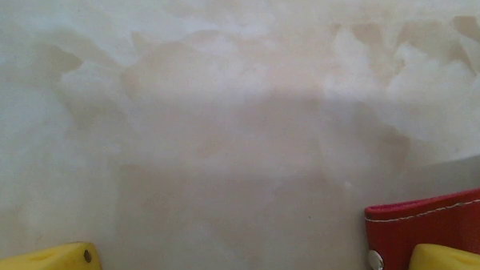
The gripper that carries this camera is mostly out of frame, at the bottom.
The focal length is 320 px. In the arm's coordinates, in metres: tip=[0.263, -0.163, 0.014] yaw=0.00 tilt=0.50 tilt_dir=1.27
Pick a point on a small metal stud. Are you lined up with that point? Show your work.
Small metal stud: at (376, 260)
Where the gripper would land: (250, 252)
Error right in the image ≈ 0.039 m
Error up in the image ≈ -0.002 m
Image right, in the arm's axes = (cos(yaw), sin(yaw)) = (cos(0.00), sin(0.00)) = (1.000, 0.000)
Image up, in the arm's axes = (-sin(yaw), cos(yaw)) = (0.000, 1.000)
Move = error right * image right + error up * image up = 0.039 * (1.000, 0.000) + (-0.002) * (0.000, 1.000) = (0.039, -0.002) m
Target = tip + move = (0.263, -0.163) + (0.039, -0.002) = (0.302, -0.165) m
Length of the move = sqrt(0.039^2 + (-0.002)^2) = 0.039 m
Lined up (within 0.02 m)? 0.039 >= 0.02, so no
